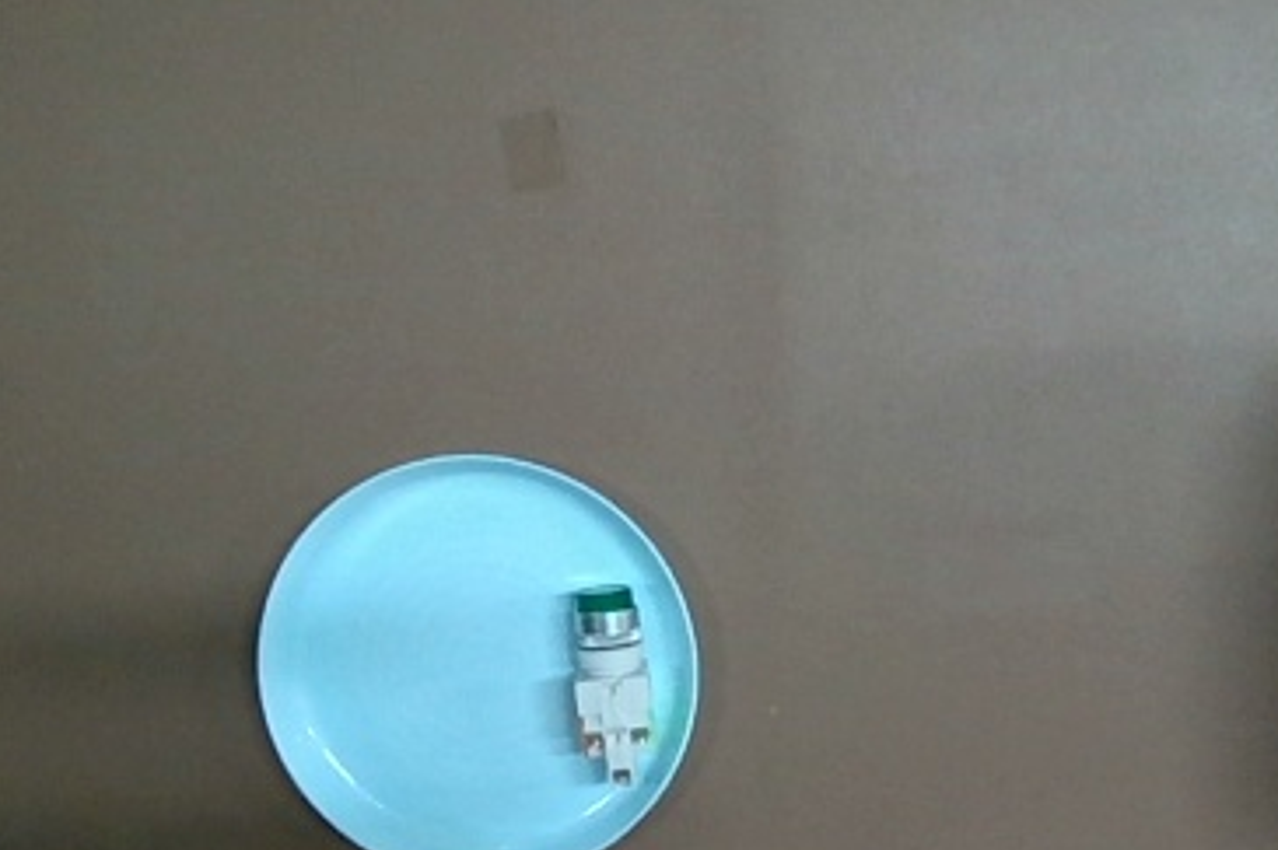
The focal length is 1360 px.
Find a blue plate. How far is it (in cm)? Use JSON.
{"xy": [414, 659], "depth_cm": 57.8}
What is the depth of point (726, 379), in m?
0.563
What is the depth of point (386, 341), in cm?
55.8
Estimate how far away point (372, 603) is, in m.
0.574
